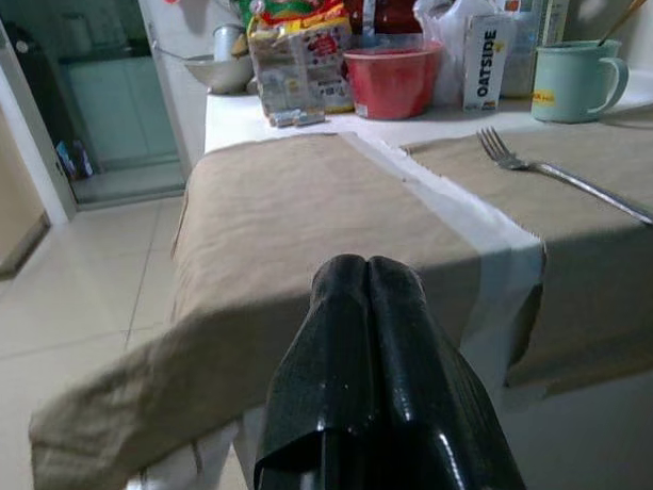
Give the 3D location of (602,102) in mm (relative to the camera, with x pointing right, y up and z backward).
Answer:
(316, 163, -487)

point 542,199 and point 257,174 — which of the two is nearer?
point 542,199

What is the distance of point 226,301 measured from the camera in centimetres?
25.3

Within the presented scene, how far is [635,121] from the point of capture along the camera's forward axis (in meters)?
0.495

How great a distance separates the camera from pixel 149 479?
0.849 feet

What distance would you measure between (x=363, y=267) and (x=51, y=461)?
0.864 feet

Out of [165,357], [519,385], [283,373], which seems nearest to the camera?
[283,373]

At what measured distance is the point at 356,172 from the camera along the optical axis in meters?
0.424

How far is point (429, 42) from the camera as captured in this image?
1.914 feet

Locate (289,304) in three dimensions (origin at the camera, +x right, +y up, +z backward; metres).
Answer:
(-0.022, -0.036, -0.258)

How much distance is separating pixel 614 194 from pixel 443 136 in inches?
8.45

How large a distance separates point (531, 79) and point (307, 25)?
1.080 feet

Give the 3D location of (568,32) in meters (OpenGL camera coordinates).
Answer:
(0.383, 0.337, -0.674)

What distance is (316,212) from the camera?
1.145ft

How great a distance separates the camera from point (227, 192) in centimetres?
39.8

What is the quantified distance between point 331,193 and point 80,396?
23.9 cm

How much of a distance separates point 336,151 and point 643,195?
11.34 inches

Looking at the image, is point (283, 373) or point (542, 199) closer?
point (283, 373)

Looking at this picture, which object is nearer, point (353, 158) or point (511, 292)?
point (511, 292)

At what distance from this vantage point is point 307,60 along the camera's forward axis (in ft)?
2.014

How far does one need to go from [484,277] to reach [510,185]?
122 mm

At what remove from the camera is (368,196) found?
14.57 inches

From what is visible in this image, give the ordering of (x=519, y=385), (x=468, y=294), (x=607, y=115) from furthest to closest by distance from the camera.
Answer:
(x=607, y=115) → (x=519, y=385) → (x=468, y=294)
